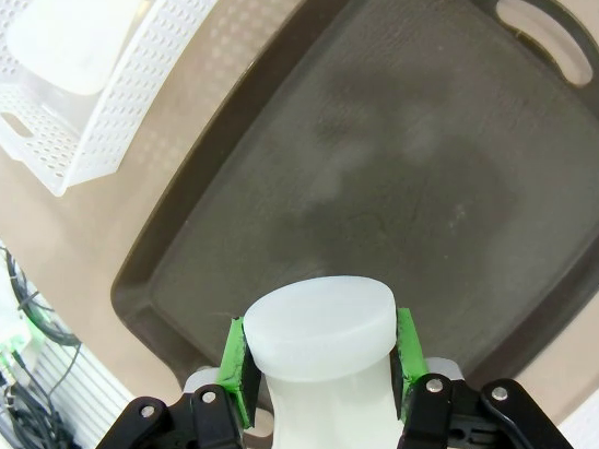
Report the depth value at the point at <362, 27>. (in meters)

0.25m

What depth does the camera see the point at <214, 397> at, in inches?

4in

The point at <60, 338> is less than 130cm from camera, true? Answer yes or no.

yes

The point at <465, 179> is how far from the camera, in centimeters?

26cm

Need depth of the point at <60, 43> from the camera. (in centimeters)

24cm

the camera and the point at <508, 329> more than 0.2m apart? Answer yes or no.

yes

